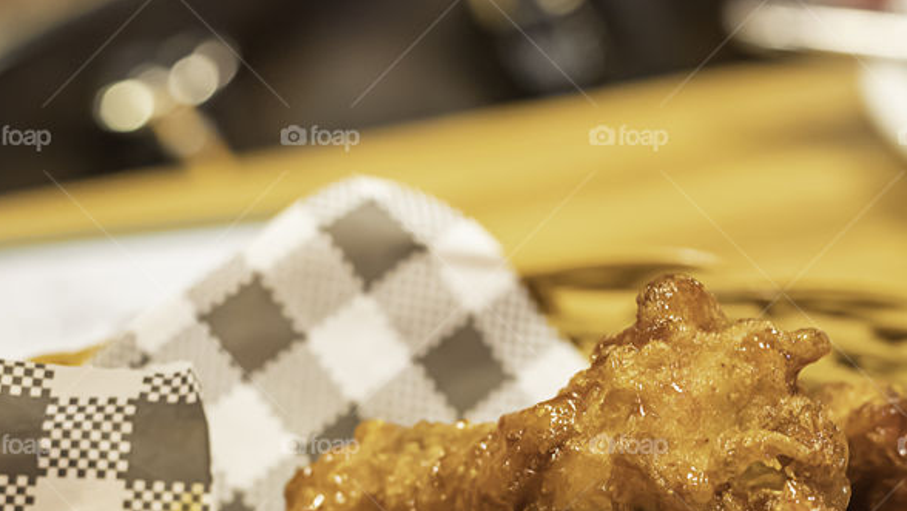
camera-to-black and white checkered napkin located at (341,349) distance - 36.5 cm.
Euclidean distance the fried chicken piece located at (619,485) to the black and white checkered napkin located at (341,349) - 9.7 cm.
